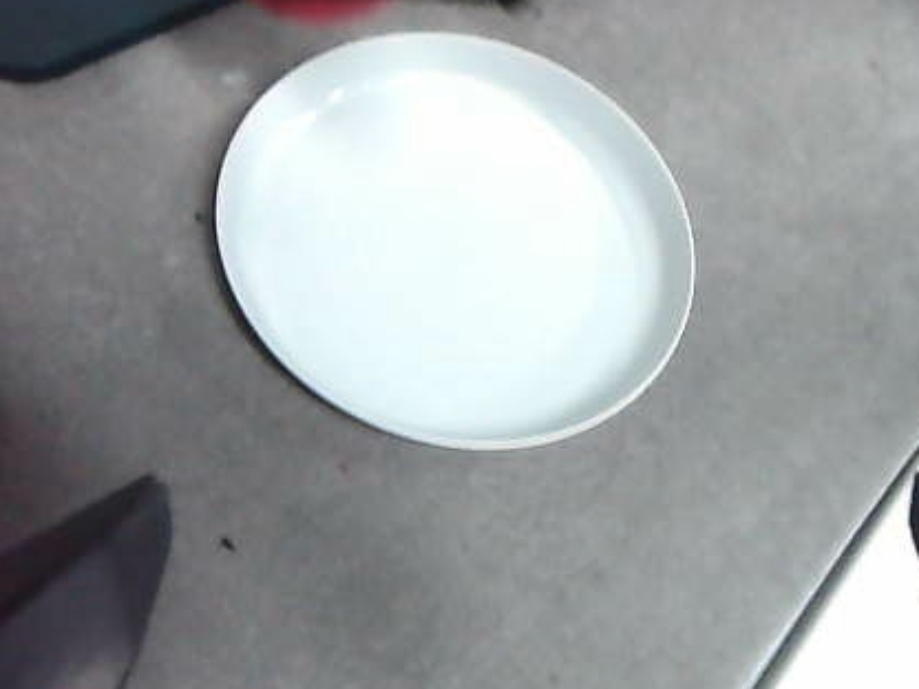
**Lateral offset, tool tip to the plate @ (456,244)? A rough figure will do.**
left by 4 cm

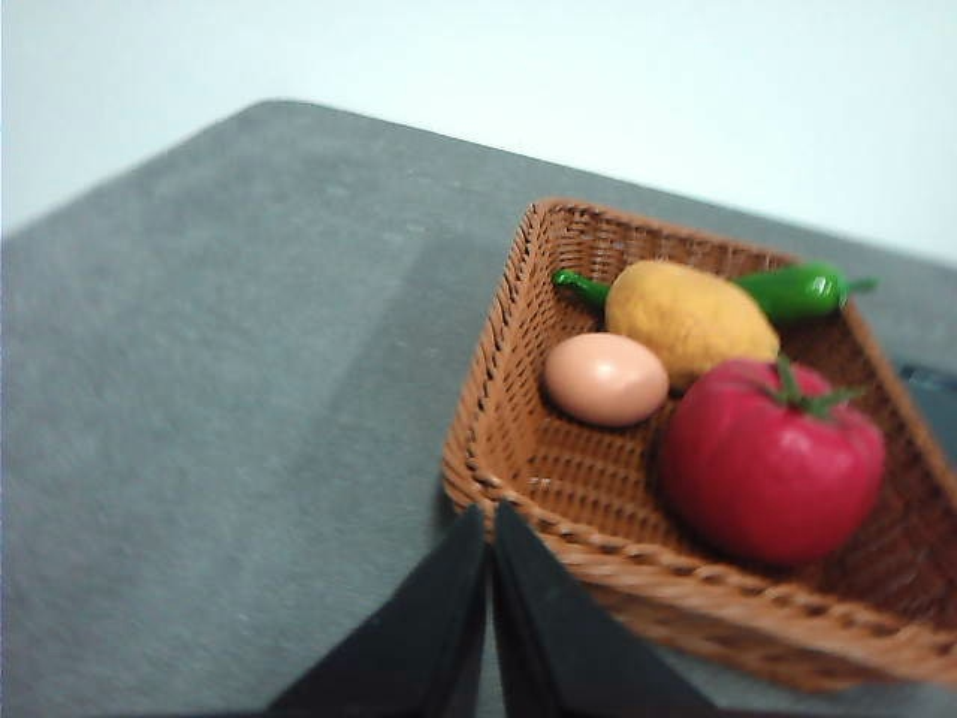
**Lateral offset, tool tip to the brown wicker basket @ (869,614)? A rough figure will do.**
right by 11 cm

